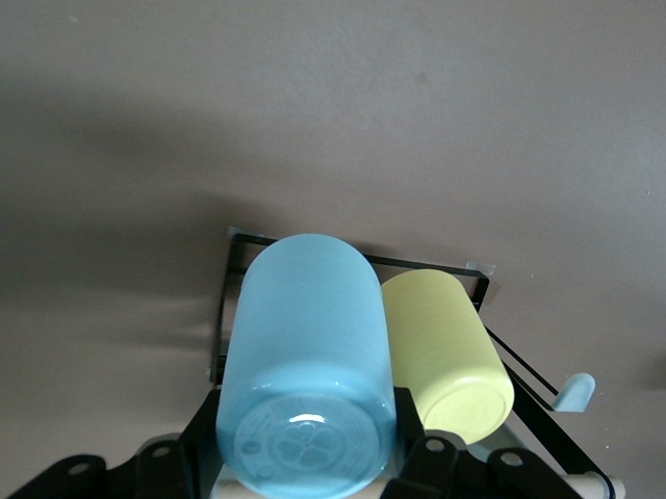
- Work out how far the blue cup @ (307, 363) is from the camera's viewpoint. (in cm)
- That's 11.8 centimeters.
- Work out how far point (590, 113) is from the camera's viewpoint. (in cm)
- That's 34.3 centimeters.
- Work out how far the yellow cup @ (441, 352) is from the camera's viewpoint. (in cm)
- That's 20.8 centimeters.
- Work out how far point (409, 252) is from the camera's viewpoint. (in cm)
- That's 35.2 centimeters.
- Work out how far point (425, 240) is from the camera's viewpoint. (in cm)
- That's 35.1 centimeters.
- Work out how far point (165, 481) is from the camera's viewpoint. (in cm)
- That's 9.5 centimeters.
